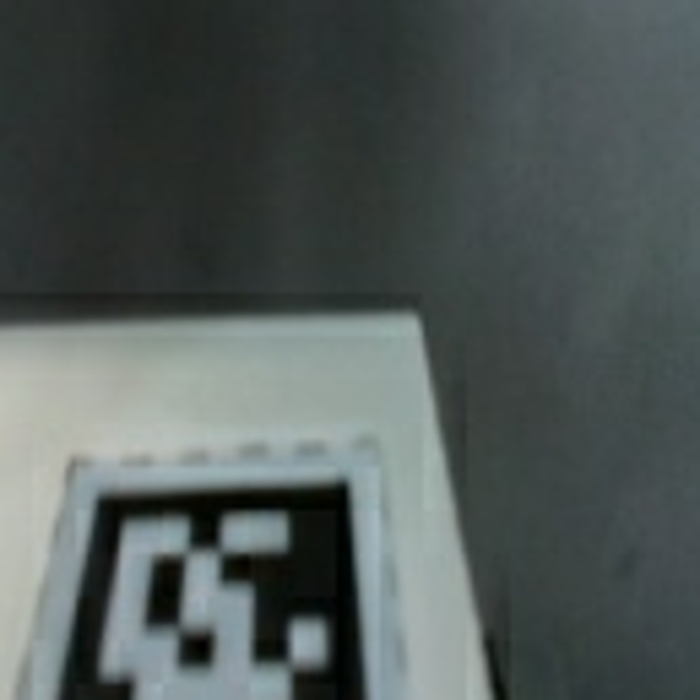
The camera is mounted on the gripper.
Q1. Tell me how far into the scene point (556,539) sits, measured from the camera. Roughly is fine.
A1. 159mm

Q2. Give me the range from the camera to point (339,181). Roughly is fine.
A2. 136mm

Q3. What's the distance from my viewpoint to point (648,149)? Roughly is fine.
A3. 140mm

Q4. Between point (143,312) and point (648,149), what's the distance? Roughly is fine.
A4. 83mm

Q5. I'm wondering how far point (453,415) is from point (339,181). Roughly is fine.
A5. 32mm

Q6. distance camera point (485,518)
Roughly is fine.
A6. 156mm

